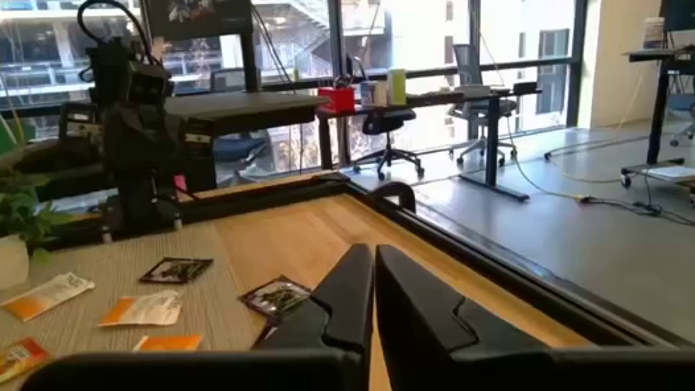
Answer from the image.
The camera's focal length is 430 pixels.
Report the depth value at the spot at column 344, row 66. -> 383 cm
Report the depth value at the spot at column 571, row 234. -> 262 cm
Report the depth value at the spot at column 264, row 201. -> 79 cm
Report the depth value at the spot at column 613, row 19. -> 461 cm
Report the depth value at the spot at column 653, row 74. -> 485 cm
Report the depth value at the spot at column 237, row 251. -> 61 cm
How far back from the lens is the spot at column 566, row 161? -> 399 cm
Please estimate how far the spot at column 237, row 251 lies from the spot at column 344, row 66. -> 345 cm
